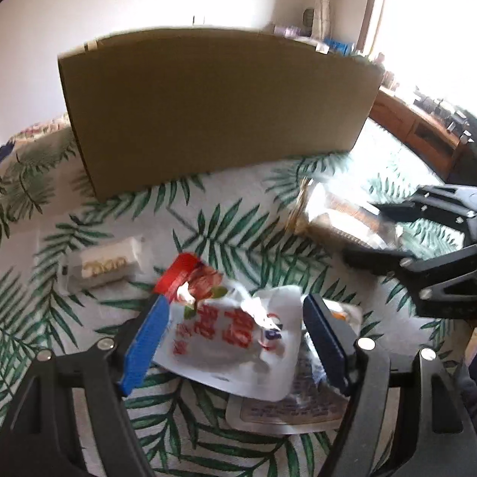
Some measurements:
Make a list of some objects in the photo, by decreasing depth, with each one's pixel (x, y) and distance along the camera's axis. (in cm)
silver plastic food packet: [334, 214], 16.6 cm
brown cardboard box: [145, 108], 12.9 cm
white red snack packet: [219, 335], 10.4 cm

